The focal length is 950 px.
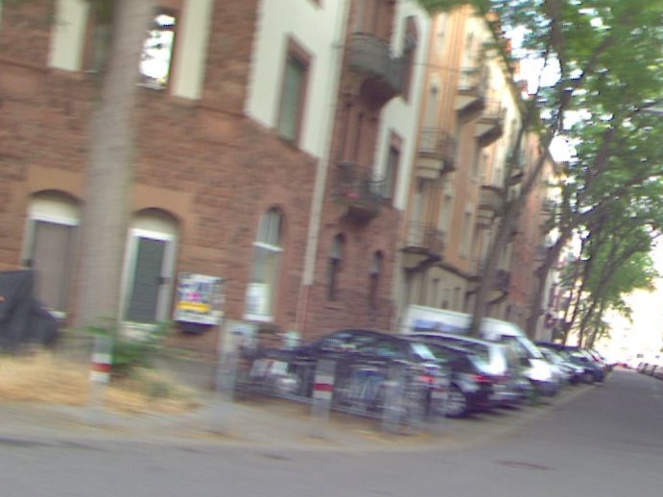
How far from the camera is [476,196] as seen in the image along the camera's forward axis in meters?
46.5

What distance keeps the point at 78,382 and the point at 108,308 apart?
1.22 metres

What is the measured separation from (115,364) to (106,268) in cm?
132

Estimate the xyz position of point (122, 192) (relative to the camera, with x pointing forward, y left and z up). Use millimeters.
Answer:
(13861, 2809, 713)

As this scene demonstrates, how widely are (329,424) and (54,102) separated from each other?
394 inches

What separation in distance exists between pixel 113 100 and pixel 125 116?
0.25 meters

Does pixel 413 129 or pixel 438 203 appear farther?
pixel 438 203

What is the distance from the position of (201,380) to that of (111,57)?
6152mm

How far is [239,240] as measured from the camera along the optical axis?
22.5m

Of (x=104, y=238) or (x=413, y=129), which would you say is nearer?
(x=104, y=238)

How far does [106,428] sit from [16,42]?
11.6 meters

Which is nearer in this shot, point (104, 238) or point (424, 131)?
point (104, 238)

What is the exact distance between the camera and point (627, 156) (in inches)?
1701

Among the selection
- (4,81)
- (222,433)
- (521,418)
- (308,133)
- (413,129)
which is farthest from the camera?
(413,129)

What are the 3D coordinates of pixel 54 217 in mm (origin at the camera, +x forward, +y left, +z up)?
(21517, 5765, 567)

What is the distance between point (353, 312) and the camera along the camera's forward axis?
30.6 m

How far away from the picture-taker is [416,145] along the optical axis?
3609cm

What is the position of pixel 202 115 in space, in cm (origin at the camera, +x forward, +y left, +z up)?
(2175, 269, 274)

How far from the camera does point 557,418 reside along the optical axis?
941 inches

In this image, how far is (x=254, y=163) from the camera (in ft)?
75.0

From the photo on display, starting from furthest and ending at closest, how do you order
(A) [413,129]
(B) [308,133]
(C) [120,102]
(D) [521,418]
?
(A) [413,129] > (B) [308,133] > (D) [521,418] > (C) [120,102]

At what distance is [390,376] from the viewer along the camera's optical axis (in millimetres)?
17173

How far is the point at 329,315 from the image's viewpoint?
93.5 feet
